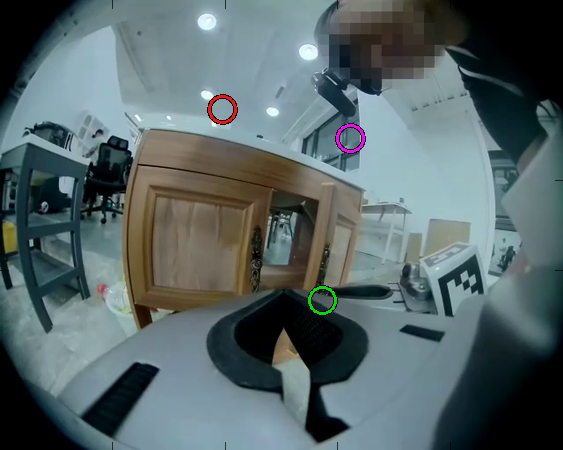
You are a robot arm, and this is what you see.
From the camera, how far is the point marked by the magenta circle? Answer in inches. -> 126.8 inches
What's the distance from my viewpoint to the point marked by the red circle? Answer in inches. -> 162.8 inches
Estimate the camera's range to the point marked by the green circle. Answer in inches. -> 3.4 inches
